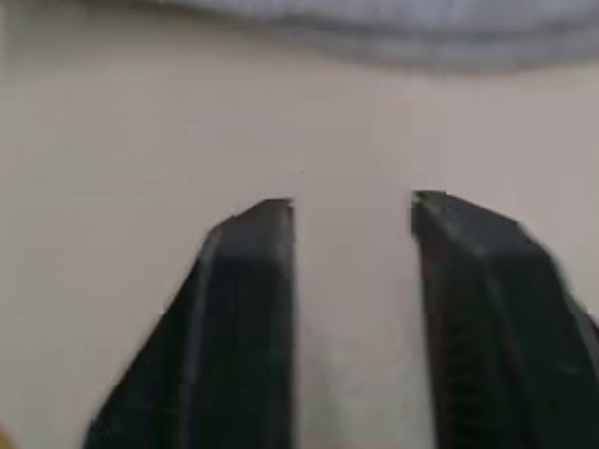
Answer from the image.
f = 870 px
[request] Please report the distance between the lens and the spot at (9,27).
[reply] Approximately 18.3 centimetres.
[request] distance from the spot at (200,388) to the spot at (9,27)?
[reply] Approximately 13.9 centimetres.
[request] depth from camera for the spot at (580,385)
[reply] Approximately 6.7 centimetres.
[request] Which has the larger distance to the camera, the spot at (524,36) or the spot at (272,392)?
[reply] The spot at (524,36).
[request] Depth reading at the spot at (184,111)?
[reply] Approximately 15.1 centimetres.
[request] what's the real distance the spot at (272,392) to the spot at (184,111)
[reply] Approximately 9.2 centimetres.
